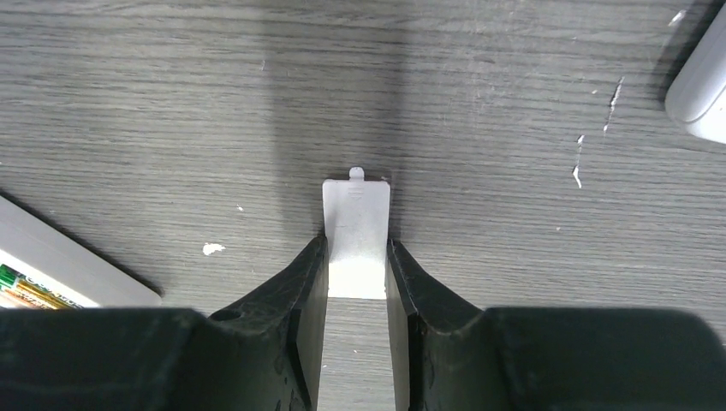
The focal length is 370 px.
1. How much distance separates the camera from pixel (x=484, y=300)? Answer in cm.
Around 16.7cm.
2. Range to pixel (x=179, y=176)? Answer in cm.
Around 13.4cm.
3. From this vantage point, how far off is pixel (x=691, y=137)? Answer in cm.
Around 11.7cm.
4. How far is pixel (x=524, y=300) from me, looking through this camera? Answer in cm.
Around 16.6cm.
